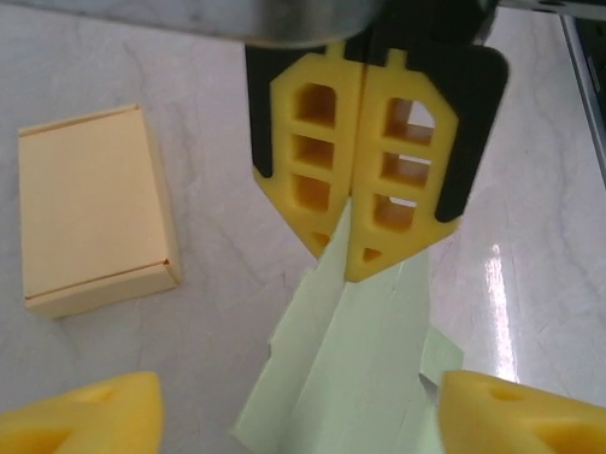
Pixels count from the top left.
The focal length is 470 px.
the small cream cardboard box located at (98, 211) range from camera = 0.350 m
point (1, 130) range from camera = 0.429 m
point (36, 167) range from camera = 0.365 m
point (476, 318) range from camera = 0.368 m
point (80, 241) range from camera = 0.340 m
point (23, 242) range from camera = 0.339 m
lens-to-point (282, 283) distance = 0.376 m
